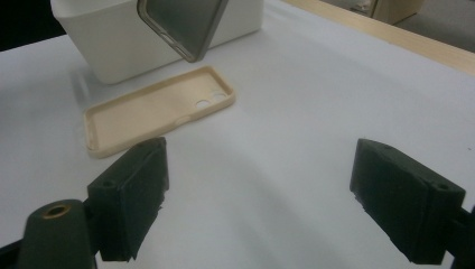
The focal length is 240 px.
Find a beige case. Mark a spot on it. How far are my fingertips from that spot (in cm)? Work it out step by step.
Where the fingertips would meet: at (256, 153), depth ≈ 11.2 cm
Beige case: at (156, 105), depth ≈ 28.5 cm
Ahead = object depth - fingertip depth = 28.5 - 11.2 = 17.3 cm
Right of the fingertips ≈ -10.3 cm
Down from the fingertips ≈ -4.3 cm
Total distance = √(ahead² + right² + down²) = √(17.3² + (-10.3)² + (-4.3)²) = 20.6 cm
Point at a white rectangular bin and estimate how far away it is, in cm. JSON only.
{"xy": [112, 38], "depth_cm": 28.3}
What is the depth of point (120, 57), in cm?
30.2
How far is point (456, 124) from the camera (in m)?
0.236
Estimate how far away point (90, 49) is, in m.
0.280
